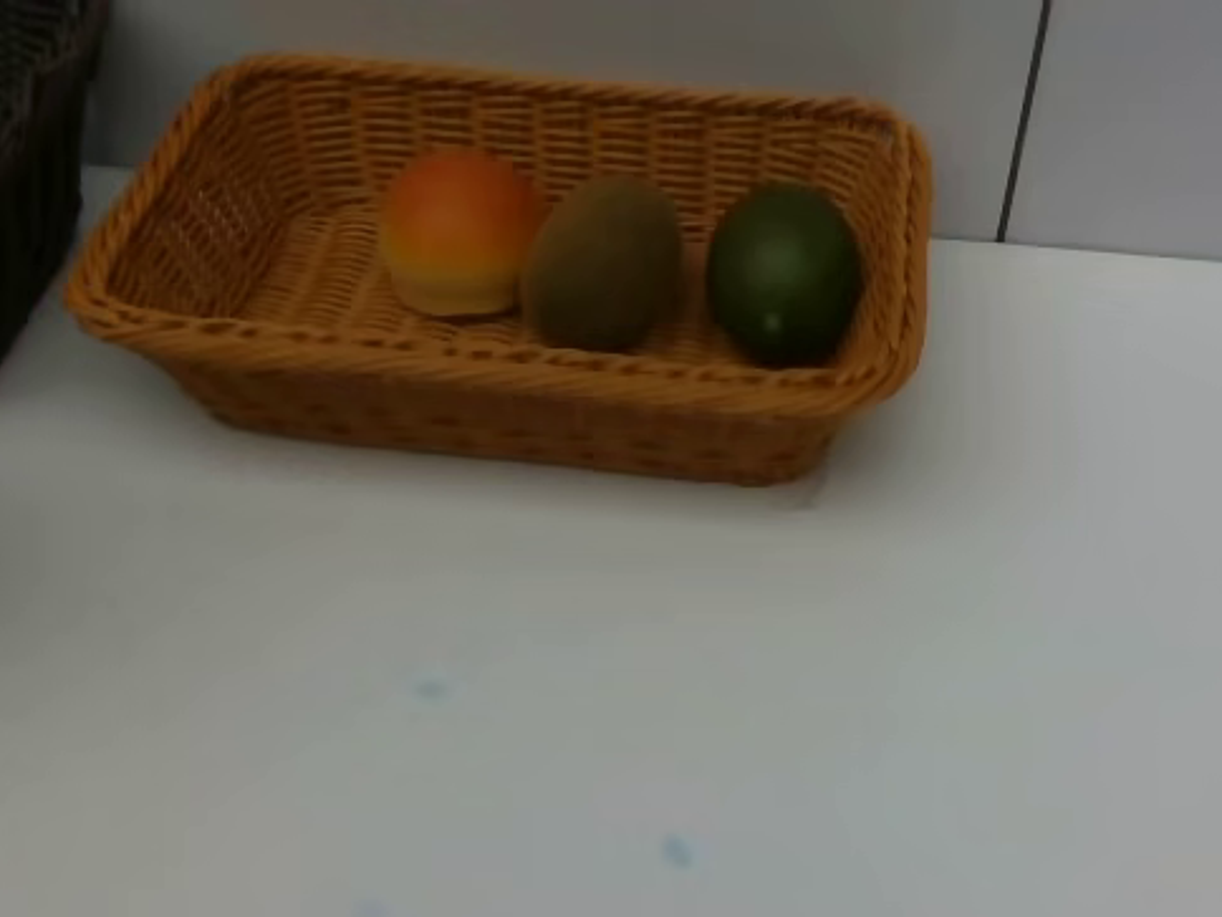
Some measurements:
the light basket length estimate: 29.8 cm
